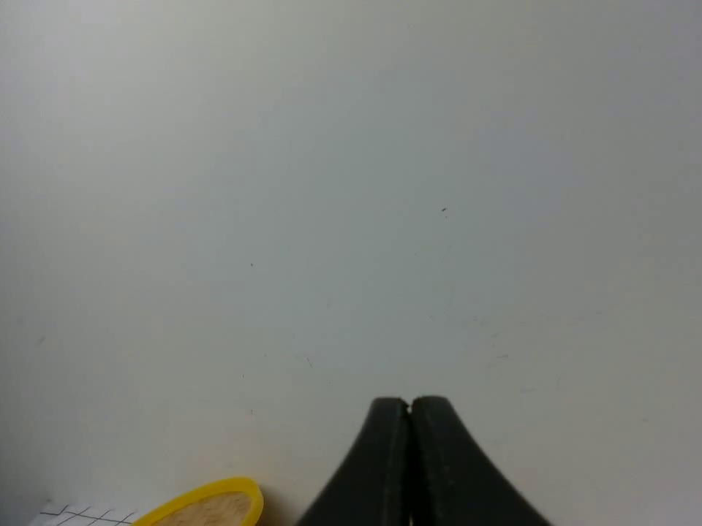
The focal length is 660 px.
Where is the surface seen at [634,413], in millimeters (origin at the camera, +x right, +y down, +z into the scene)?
(179, 96, 410)

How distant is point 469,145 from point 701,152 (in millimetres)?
132

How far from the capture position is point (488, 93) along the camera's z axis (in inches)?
15.88

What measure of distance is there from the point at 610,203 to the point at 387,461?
13.35 inches

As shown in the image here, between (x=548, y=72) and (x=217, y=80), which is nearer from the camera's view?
(x=548, y=72)

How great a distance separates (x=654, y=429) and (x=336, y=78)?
0.30 metres

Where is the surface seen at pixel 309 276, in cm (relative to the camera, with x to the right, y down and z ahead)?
(-3.0, 1.0, 47.8)

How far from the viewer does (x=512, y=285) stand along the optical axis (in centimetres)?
42.1

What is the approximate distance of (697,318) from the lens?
0.38m

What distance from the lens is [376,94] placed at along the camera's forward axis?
0.43 meters

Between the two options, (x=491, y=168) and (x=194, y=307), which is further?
(x=194, y=307)

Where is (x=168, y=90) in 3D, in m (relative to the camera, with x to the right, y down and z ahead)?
(-0.132, -0.126, 0.496)

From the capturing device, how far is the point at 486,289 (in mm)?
428

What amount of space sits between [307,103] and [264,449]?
26.9cm

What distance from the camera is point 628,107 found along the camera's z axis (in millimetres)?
375

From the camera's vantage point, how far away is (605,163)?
1.263 ft

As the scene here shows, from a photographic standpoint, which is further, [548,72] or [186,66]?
[186,66]

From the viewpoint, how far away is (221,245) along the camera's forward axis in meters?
0.50

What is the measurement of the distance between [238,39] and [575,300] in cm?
28.6

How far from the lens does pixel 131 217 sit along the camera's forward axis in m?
0.53

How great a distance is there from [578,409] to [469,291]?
0.343ft
